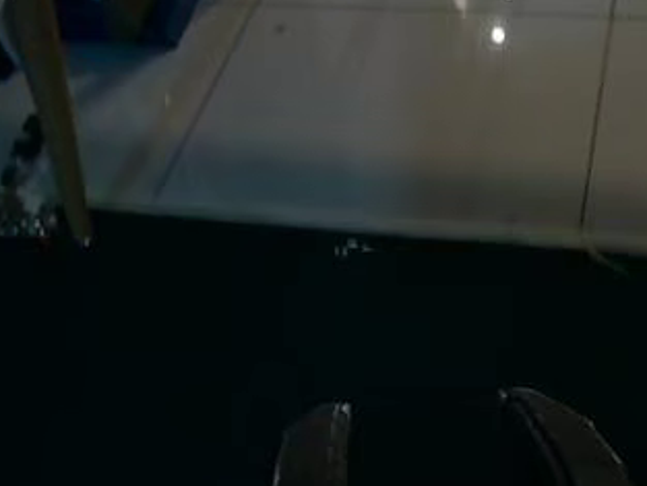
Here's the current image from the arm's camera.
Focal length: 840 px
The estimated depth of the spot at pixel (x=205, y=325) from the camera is 100.2 cm.
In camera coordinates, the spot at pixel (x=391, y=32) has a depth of 128.8 cm.
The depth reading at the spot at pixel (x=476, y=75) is 119.5 cm.
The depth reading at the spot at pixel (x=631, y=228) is 97.8 cm.
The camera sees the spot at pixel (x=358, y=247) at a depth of 103.2 cm.
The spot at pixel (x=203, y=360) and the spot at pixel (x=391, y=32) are 60.0 cm apart.
